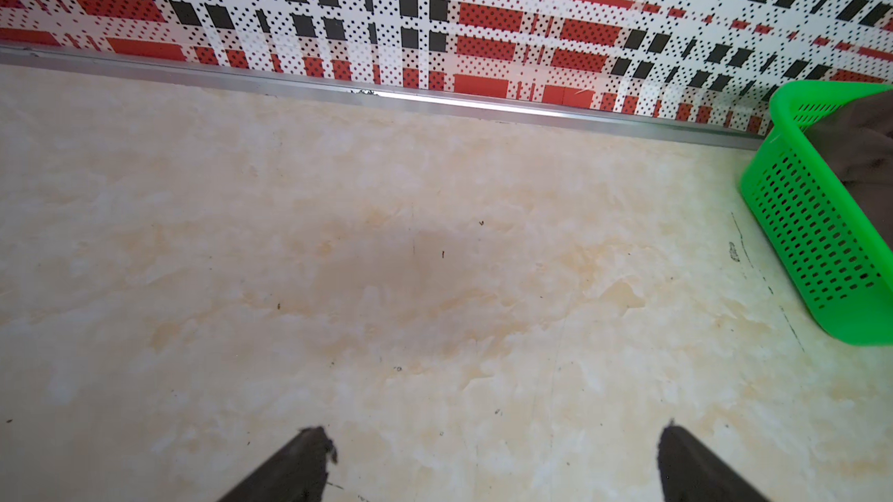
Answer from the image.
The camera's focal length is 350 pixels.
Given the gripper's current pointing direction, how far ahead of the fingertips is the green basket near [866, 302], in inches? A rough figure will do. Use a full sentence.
For the fingertips to be even with the green basket near [866, 302], the arm must advance 7in.
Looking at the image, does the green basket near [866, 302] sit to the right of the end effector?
Yes
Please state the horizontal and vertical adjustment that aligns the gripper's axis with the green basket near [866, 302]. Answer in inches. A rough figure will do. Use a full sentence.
To line the gripper up with the green basket near [866, 302] in its own frame, it should move 12in to the right and 3in down.
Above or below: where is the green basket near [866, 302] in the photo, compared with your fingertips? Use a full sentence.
The green basket near [866, 302] appears above the fingertips in the photo.
